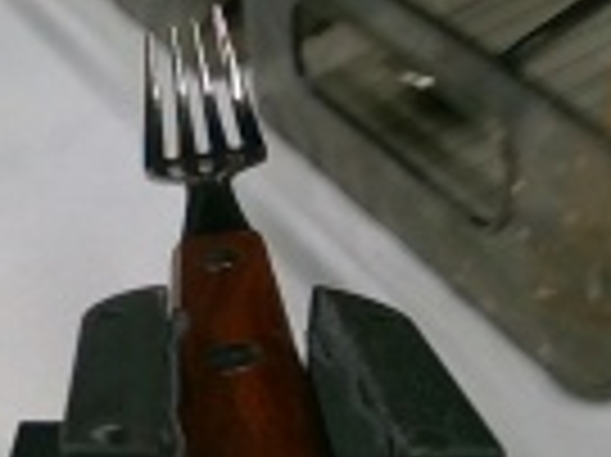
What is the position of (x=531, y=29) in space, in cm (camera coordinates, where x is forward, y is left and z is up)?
(35.1, -7.3, 6.6)

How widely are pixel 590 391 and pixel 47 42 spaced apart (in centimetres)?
23.6

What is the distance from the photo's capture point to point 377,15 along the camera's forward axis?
24.2 centimetres

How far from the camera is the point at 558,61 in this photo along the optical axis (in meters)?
0.337

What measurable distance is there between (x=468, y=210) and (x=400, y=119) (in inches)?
3.17

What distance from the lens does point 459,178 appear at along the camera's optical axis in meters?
0.300

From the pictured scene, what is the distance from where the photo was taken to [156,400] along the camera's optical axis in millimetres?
79

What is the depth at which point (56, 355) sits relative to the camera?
10.28 inches

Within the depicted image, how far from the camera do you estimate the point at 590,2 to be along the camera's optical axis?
36.0cm

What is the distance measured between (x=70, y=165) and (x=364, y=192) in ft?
0.327

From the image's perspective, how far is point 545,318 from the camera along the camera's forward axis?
23.9 cm

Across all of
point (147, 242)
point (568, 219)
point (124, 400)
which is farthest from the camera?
point (147, 242)

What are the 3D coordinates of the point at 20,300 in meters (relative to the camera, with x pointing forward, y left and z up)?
(0.275, 0.082, -0.021)

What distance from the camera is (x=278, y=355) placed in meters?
0.120

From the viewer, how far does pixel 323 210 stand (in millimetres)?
295

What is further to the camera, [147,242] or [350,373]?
[147,242]

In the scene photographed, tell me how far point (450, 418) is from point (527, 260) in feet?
0.522

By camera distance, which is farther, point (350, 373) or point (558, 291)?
point (558, 291)

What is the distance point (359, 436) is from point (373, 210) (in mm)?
200

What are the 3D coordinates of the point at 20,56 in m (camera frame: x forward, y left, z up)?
(0.365, 0.108, 0.065)

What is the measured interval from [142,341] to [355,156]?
19.3cm

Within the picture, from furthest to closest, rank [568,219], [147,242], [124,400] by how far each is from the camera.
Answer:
[147,242] > [568,219] > [124,400]
